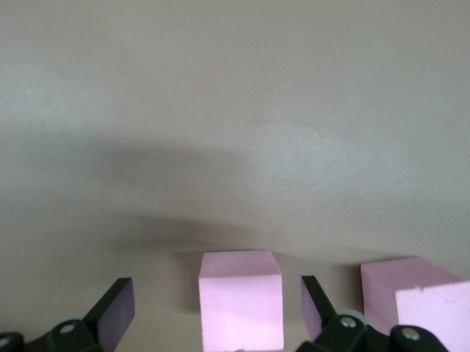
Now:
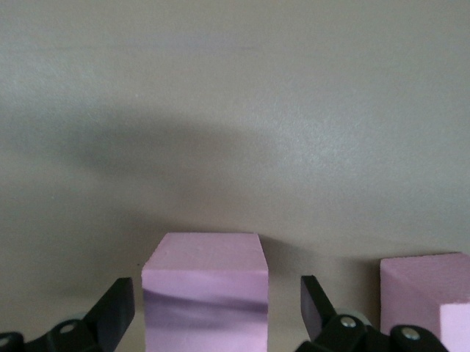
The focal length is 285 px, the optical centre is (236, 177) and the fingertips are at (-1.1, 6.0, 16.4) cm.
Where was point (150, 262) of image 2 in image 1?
[202, 273]
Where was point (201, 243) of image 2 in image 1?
[231, 258]
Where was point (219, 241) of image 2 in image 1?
[244, 257]
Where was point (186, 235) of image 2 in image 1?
[219, 254]
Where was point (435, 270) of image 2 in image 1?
[398, 269]
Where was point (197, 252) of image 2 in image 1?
[230, 265]
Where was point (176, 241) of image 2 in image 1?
[213, 258]
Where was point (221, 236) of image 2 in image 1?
[244, 253]
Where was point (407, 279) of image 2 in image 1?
[378, 277]
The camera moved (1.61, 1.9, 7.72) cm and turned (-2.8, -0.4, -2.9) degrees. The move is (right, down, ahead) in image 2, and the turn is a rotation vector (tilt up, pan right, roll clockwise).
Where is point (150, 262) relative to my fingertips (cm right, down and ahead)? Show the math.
Match in image 1: (202, 273)
Lens distortion: small
With the camera's turn undone = (202, 273) rotated by (2.8, 0.4, 2.9) degrees = (200, 256)
Shift in x = 200 - 150 = 50 px
Pixels from centre = 200 - 236 = -36 px
Depth = (focal length * move right - pixels from centre * move ahead) / shift = (285 * 1.61 - (-36) * 7.72) / 50 = (458.85 - (-277.92)) / 50 = 736.77 / 50 = 14.7 cm
Right of the camera = (x - centre x) * depth / focal length = (150 - 236) * 14.7 / 285 = -4.4 cm
Down from the camera = (y - centre y) * depth / focal length = (262 - 177) * 14.7 / 285 = 4.4 cm
Offset = (right, down, depth) - fingertips = (-4.4, 4.4, 14.7) - (-1.1, 6.0, 16.4) = (-3.3, -1.6, -1.7) cm
Is that point where the fingertips would close? maybe
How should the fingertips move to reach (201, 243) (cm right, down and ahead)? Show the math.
Match in image 1: (231, 258)
Lens distortion: small
With the camera's turn undone = (231, 258) rotated by (2.8, 0.4, 2.9) degrees = (229, 243)
Shift in x = 229 - 201 = 28 px
Pixels from centre = 229 - 236 = -7 px
Depth = (focal length * move right - pixels from centre * move ahead) / shift = (285 * 1.61 - (-7) * 7.72) / 28 = (458.85 - (-54.04)) / 28 = 512.89 / 28 = 18.3 cm
Right of the camera = (x - centre x) * depth / focal length = (201 - 236) * 18.3 / 285 = -2.2 cm
Down from the camera = (y - centre y) * depth / focal length = (243 - 177) * 18.3 / 285 = 4.2 cm
Offset = (right, down, depth) - fingertips = (-2.2, 4.2, 18.3) - (-1.1, 6.0, 16.4) = (-1.1, -1.8, 1.9) cm
Is that point where the fingertips would close? no
